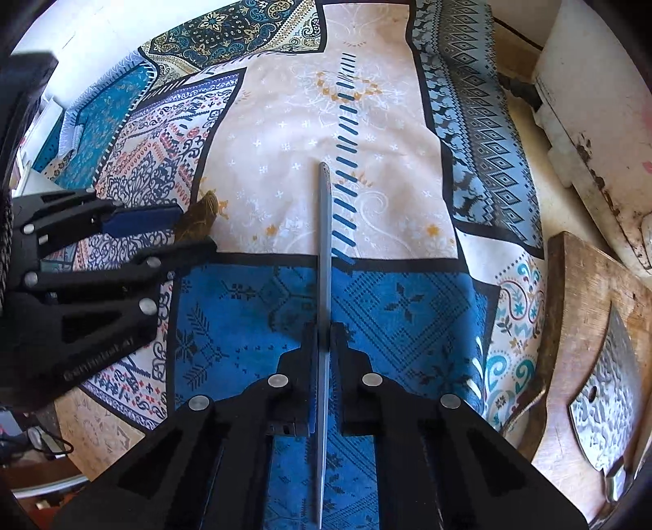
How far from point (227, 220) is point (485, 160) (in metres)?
0.18

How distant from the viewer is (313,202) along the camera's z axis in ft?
0.47

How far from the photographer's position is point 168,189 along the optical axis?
0.539 ft

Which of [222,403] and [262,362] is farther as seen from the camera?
[262,362]

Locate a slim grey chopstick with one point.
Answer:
(324, 245)

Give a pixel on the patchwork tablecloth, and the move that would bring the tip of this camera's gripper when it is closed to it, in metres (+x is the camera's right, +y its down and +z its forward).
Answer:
(285, 135), offset (-0.024, -0.130, 0.028)

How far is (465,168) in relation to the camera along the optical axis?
0.12 metres

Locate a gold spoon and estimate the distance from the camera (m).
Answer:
[202,216], 0.140 m

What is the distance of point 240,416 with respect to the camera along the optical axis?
6.1 centimetres

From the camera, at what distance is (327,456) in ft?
0.37

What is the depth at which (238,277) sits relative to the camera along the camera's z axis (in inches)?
5.53

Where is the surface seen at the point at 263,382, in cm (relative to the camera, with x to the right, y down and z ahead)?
(-1.8, 3.7, 7.6)

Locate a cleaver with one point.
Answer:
(607, 408)

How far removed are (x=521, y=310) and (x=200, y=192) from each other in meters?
0.22

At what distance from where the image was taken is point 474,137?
142mm

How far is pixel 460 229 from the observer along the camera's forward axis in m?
0.13

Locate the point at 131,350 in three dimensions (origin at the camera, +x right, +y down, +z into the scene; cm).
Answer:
(-6.9, 3.0, 7.0)

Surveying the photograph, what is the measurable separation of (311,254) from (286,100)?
0.424 ft

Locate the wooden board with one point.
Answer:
(571, 294)

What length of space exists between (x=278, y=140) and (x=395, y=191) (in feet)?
0.28

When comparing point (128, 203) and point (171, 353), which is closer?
point (171, 353)

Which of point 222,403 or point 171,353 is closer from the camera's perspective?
point 222,403
